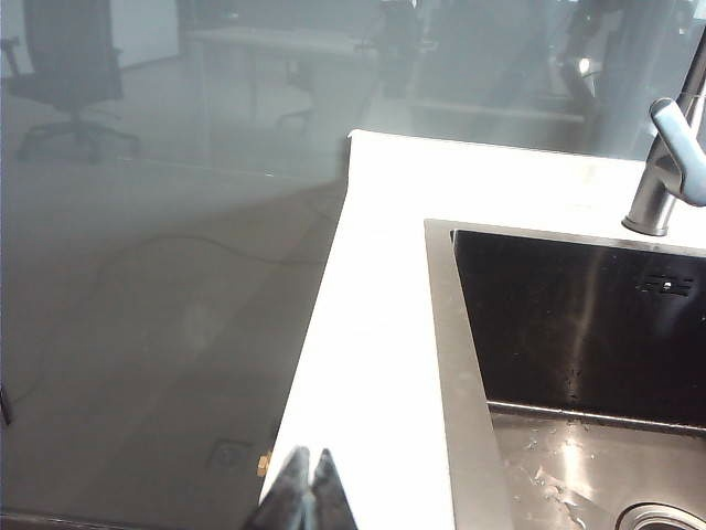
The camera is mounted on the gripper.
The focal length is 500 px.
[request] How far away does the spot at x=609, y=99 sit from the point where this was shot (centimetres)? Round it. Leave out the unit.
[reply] 57
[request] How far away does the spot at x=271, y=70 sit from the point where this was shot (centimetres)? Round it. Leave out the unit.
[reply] 58
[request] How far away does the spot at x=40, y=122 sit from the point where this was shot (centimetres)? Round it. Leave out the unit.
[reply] 61
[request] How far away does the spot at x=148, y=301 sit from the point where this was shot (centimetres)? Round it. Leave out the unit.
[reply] 72
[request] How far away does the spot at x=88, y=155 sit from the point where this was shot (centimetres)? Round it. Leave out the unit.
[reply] 63
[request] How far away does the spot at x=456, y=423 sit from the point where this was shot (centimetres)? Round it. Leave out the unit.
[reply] 23
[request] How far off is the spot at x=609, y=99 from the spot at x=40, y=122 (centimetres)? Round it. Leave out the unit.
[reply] 67
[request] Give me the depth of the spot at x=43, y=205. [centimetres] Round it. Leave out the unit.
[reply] 67
